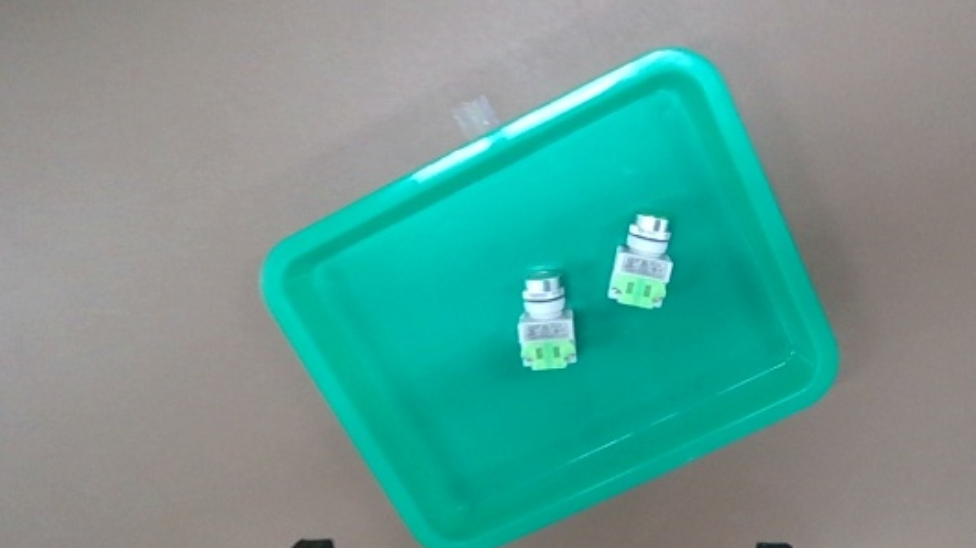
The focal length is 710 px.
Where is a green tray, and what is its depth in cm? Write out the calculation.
Pixel: (406, 391)
Edge pixels: (338, 416), (778, 206)
Apparent span = √((778 − 338)² + (416 − 206)²) = 488 px
True span ≈ 33.1 cm
Depth = focal length × true span ÷ apparent span = 710 × 33.1 ÷ 488 = 48.2 cm
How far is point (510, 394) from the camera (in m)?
0.522
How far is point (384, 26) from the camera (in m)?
0.459
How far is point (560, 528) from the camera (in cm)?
54.9
